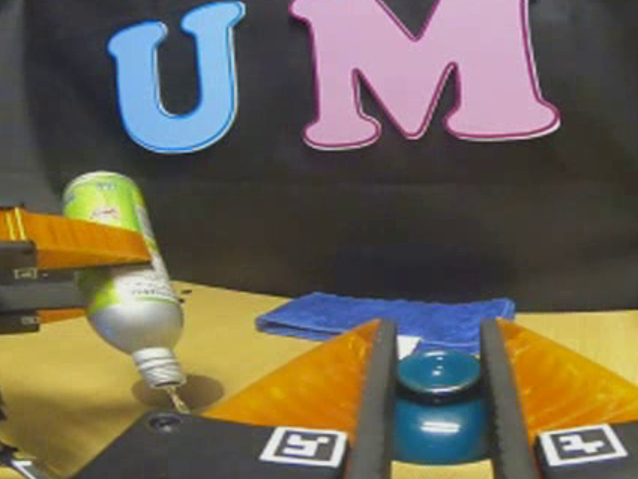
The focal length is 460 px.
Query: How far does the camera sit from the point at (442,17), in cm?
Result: About 50.9 cm from the camera.
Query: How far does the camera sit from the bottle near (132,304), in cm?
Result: About 29.3 cm from the camera.
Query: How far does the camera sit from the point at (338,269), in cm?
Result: About 74.5 cm from the camera.
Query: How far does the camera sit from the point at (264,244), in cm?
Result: About 79.6 cm from the camera.
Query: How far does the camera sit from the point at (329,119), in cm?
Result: About 64.4 cm from the camera.
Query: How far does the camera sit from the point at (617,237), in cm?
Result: About 51.3 cm from the camera.
